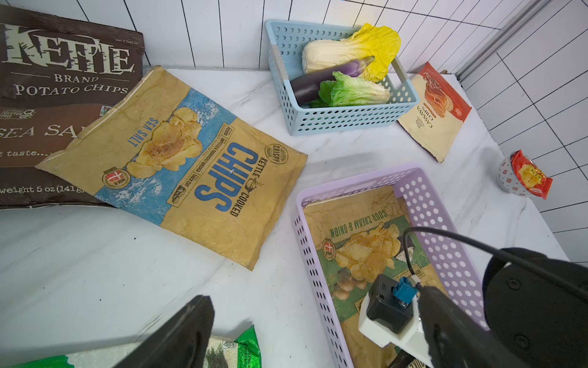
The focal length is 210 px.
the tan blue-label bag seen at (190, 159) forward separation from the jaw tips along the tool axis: 237 mm
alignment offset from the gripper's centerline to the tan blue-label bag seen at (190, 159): Left by 174 mm, down by 22 mm
